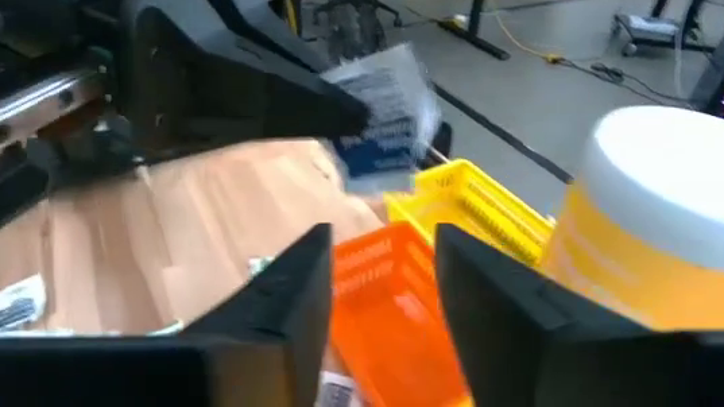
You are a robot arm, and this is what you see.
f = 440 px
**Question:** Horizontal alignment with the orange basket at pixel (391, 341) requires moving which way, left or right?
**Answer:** right

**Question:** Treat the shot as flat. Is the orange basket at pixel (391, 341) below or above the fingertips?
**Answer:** Below

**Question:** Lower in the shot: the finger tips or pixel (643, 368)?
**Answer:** Pixel (643, 368)

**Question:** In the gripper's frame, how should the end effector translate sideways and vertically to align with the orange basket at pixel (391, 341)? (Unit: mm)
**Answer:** right 26 and down 205

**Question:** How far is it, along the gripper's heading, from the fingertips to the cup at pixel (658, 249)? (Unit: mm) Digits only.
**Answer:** 81

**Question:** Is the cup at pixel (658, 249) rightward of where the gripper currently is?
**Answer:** Yes

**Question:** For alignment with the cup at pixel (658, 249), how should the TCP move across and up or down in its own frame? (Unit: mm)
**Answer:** right 135 and down 53

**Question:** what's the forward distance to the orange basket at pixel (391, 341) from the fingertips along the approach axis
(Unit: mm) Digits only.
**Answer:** 188

